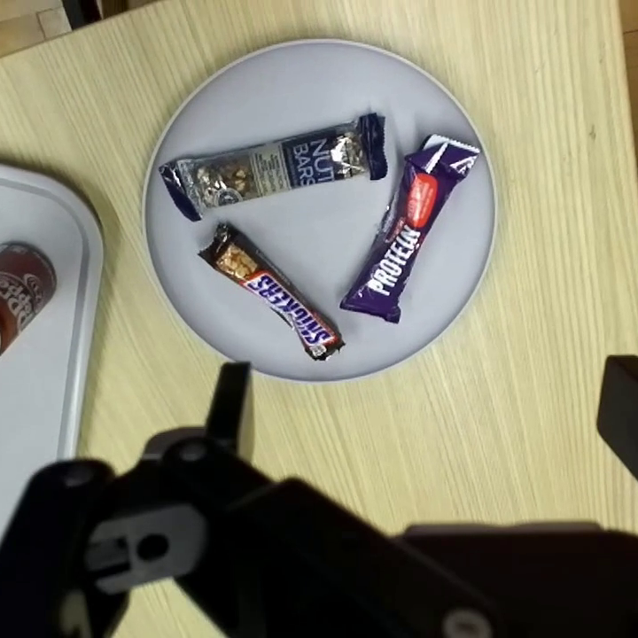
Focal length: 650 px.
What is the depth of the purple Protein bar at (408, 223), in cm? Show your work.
Real size ≈ 14.3 cm
Opposite edges: (366, 312), (450, 139)
Size in pixels = √((450 − 366)² + (312 − 139)²) = 192 px
Depth = focal length × real size / size in pixels = 650 × 14.3 / 192 = 48.4 cm
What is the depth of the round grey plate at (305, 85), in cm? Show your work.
Real size ≈ 26.1 cm
Opposite edges: (164, 288), (475, 133)
Size in pixels = √((475 − 164)² + (288 − 133)²) = 347 px
Depth = focal length × real size / size in pixels = 650 × 26.1 / 347 = 48.9 cm
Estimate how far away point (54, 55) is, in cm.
45.0
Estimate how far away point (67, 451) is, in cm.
57.7
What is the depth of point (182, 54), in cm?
45.0
